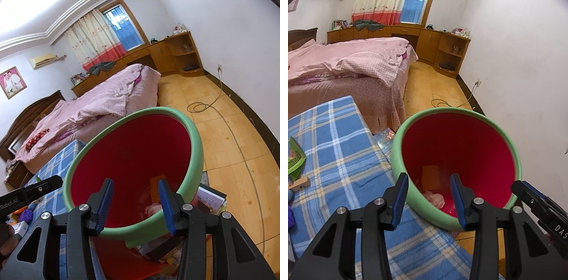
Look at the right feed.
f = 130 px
(1) What is the distance between the camera and the blue plaid table located at (342, 138)? Report lengths in centimeters. Roughly is fine. Just the number.
Solution: 20
(2) How much is the distance from the crumpled pink paper located at (436, 199) to the blue plaid table located at (342, 138)? Report lengths in centimeters. Roughly is fine. Just the number.
Solution: 28
(3) Let me know the depth of the crumpled pink paper located at (436, 199). Report lengths in centimeters. Roughly is fine. Just the number.
Solution: 34
(4) camera to the surface at (495, 63) longer than camera to the surface at (453, 103)? Reply YES or NO.
Solution: NO
(5) Depth to the surface at (409, 51), please. Report lengths in centimeters. Roughly is fine. Just the number.
Solution: 141
(6) Is the surface at (431, 103) more in the foreground than the surface at (493, 118)? Reply YES or NO.
Solution: NO
(7) What's the depth of the surface at (444, 35) in this frame? Report lengths in centimeters. Roughly is fine. Just the number.
Solution: 184
